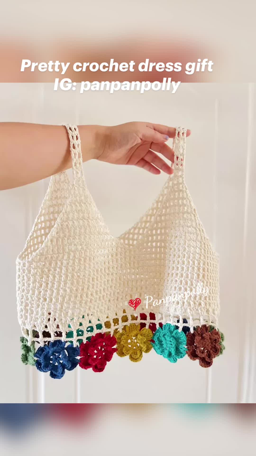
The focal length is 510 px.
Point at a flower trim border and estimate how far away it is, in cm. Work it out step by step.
Location: (125, 347)
Edges: (22, 356), (222, 338)
Size in the image = √((222 − 22)² + (356 − 338)²) = 201 px
Real size ≈ 36.4 cm
Depth = focal length × real size ÷ size in the image = 510 × 36.4 ÷ 201 = 92.4 cm
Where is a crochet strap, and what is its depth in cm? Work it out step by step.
Location: (75, 151)
Edges: (72, 125), (78, 178)
Size in the image = √((78 − 72)² + (178 − 125)²) = 53 px
Real size ≈ 9.4 cm
Depth = focal length × real size ÷ size in the image = 510 × 9.4 ÷ 53 = 90.5 cm
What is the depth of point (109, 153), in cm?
96.2
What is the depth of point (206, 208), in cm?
112.5
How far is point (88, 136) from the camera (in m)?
0.93
